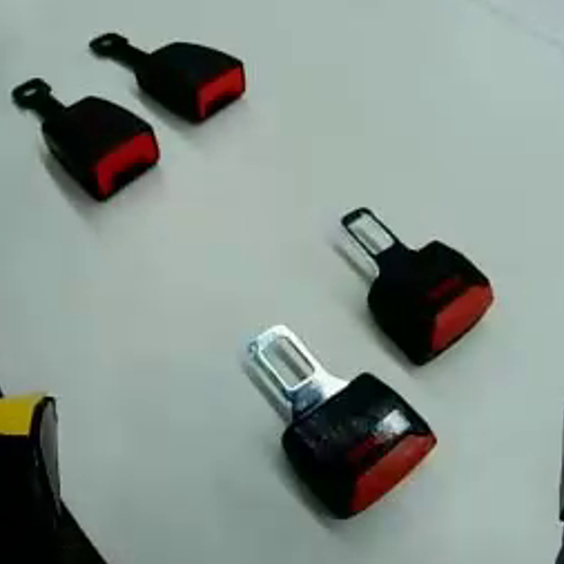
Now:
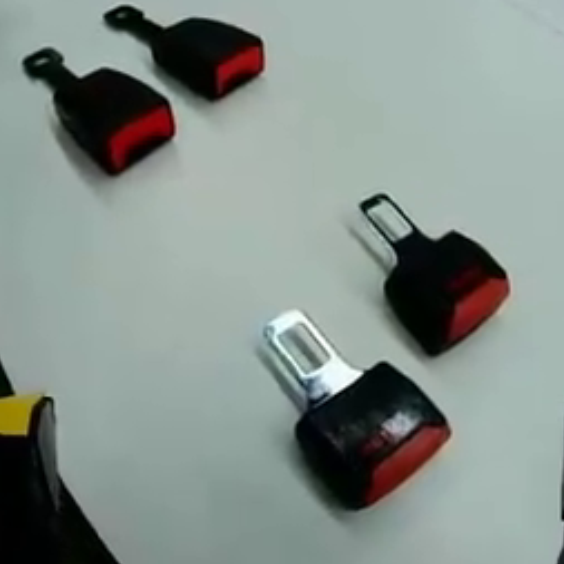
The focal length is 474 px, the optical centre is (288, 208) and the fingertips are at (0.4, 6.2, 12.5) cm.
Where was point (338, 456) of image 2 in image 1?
[324, 466]
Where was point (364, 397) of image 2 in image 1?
[349, 408]
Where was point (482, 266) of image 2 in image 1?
[463, 274]
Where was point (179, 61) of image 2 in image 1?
[163, 86]
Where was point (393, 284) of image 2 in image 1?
[376, 295]
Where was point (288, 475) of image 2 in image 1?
[277, 485]
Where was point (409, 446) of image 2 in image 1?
[393, 455]
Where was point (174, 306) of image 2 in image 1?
[163, 325]
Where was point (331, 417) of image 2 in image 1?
[315, 428]
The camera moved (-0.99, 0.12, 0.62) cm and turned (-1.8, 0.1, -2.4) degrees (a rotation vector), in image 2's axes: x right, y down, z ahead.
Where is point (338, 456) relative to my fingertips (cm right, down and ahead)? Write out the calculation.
In image 1: (324, 466)
Lens distortion: too large to triangulate
Depth by eye ≈ 16.5 cm
Right of the camera ≈ 1.9 cm
Down from the camera ≈ 9.6 cm
Offset = (right, down, depth) − fingertips = (1.9, 9.6, 16.5) − (0.4, 6.2, 12.5) = (1.5, 3.4, 4.0) cm
Between the fingers? no
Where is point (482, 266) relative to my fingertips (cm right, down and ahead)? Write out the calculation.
In image 1: (463, 274)
Lens distortion: too large to triangulate
Depth by eye ≈ 22.0 cm
Right of the camera ≈ 9.6 cm
Down from the camera ≈ 2.9 cm
Offset = (right, down, depth) − fingertips = (9.6, 2.9, 22.0) − (0.4, 6.2, 12.5) = (9.2, -3.3, 9.5) cm
Between the fingers? no
